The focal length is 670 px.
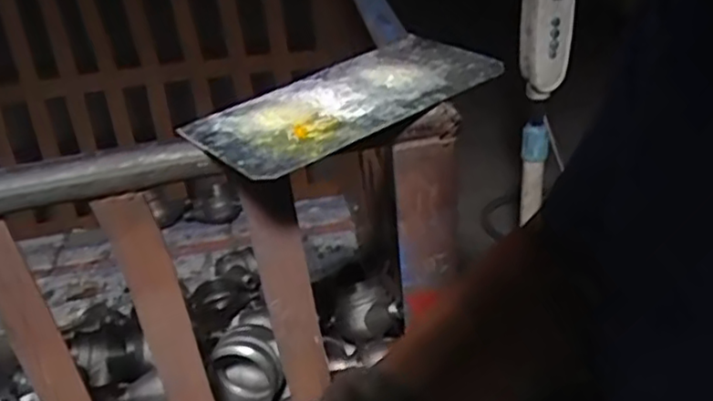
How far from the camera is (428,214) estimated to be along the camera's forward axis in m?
0.536

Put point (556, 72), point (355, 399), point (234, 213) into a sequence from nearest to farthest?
1. point (355, 399)
2. point (556, 72)
3. point (234, 213)

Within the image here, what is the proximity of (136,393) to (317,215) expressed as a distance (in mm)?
819

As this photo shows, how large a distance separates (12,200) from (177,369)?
222mm

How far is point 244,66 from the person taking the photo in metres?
1.512

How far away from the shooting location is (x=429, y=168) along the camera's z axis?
513 millimetres

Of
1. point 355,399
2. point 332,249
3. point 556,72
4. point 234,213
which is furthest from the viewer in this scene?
point 234,213

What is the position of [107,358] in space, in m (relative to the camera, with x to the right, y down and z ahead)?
(-0.379, 0.241, 1.022)

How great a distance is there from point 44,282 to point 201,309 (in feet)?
1.426

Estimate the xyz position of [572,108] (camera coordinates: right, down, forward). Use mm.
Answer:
(355, -151, 1107)

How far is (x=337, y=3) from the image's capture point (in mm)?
1596

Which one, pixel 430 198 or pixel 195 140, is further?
pixel 430 198

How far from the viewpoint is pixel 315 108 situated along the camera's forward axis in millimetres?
494

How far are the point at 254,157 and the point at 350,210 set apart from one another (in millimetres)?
1183

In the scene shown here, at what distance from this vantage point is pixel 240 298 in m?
1.278

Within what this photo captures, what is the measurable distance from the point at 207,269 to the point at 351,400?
1.218m

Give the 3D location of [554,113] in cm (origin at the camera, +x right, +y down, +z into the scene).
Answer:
(32.9, -14.5, 111.7)

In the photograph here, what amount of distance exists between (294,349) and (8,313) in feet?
0.756

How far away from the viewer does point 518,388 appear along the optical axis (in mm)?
352

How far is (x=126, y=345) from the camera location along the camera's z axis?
1031 mm

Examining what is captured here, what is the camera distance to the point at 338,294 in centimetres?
102.5

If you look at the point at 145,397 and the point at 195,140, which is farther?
the point at 145,397

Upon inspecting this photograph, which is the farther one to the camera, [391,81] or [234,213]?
[234,213]
